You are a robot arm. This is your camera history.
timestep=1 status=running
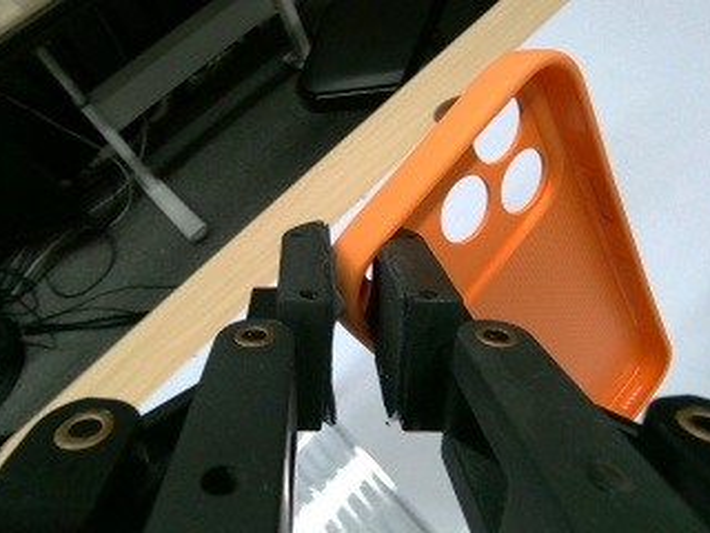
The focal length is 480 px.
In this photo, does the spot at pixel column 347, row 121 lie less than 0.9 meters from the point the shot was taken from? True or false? false
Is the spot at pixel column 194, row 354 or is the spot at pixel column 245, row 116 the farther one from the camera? the spot at pixel column 245, row 116
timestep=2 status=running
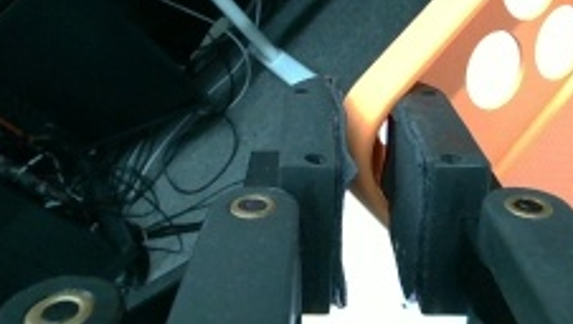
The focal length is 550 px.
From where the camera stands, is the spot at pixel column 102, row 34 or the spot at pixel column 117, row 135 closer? the spot at pixel column 102, row 34
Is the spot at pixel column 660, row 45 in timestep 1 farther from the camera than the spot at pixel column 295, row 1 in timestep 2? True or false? false
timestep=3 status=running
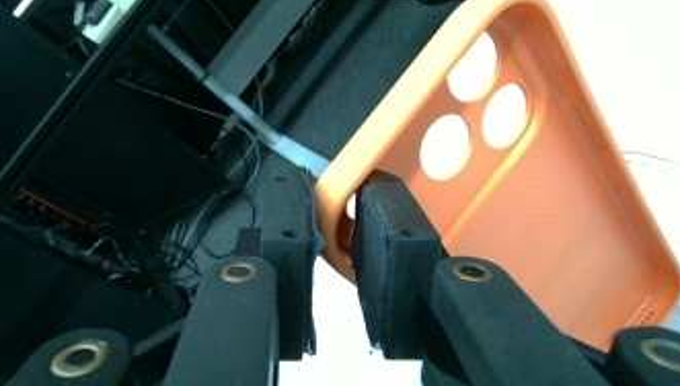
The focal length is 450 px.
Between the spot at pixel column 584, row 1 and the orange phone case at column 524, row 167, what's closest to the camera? the orange phone case at column 524, row 167
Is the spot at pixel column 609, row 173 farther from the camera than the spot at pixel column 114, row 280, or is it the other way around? the spot at pixel column 114, row 280
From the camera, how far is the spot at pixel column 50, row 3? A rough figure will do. 1.2 meters
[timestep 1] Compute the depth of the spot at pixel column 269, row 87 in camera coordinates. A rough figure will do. 1.8 meters
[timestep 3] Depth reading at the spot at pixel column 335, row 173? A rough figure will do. 0.1 meters
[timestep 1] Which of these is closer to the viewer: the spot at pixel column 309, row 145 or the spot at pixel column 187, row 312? the spot at pixel column 187, row 312
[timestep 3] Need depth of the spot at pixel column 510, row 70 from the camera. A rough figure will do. 0.1 meters
